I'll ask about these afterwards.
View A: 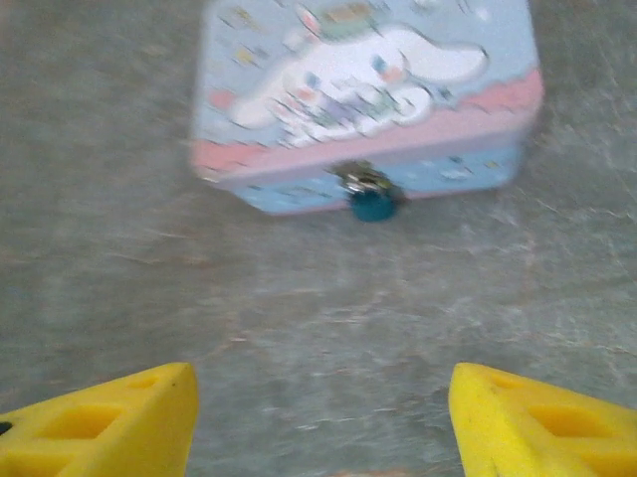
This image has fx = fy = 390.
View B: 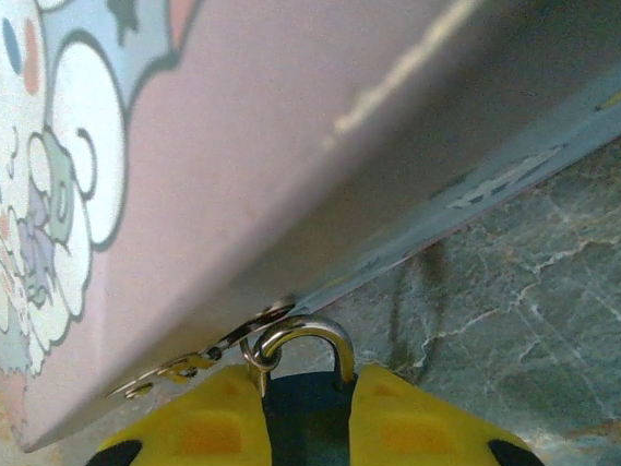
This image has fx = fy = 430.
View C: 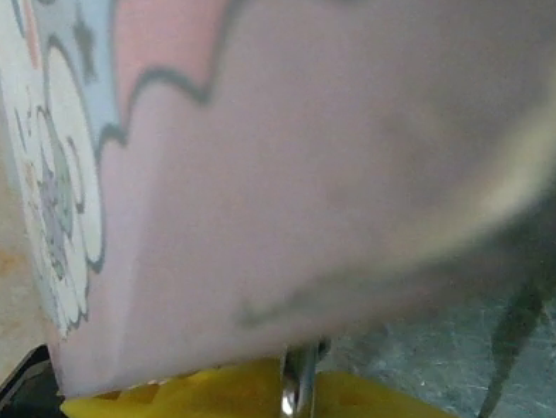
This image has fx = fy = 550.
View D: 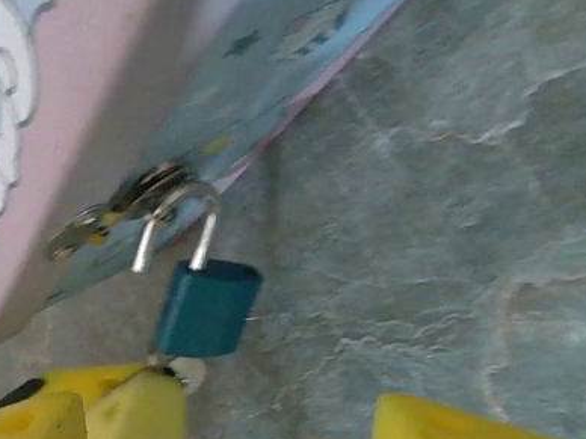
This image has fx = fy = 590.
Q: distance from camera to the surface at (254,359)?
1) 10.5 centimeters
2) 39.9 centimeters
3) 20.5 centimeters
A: 3) 20.5 centimeters
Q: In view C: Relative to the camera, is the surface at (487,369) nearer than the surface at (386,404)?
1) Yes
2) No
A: 2) No
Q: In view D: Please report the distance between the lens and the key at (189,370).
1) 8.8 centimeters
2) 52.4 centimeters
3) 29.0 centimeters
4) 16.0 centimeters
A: 4) 16.0 centimeters
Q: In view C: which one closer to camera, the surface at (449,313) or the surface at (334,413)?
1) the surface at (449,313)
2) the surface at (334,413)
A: 2) the surface at (334,413)
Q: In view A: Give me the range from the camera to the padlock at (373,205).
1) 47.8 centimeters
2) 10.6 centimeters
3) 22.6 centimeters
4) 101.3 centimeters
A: 3) 22.6 centimeters
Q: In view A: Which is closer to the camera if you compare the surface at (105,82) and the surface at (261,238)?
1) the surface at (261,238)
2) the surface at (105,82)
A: 1) the surface at (261,238)
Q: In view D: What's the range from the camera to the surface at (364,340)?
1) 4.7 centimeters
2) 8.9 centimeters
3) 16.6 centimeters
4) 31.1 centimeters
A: 3) 16.6 centimeters
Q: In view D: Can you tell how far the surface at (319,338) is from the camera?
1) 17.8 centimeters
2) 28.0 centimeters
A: 1) 17.8 centimeters
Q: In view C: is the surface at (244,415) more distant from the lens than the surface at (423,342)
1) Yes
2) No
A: 2) No
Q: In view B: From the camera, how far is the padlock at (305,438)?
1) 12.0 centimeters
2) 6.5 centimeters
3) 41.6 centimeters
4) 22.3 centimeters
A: 2) 6.5 centimeters
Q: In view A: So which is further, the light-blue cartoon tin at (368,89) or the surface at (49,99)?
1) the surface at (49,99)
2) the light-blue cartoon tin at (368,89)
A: 1) the surface at (49,99)
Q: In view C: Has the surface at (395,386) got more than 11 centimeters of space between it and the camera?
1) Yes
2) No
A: 1) Yes
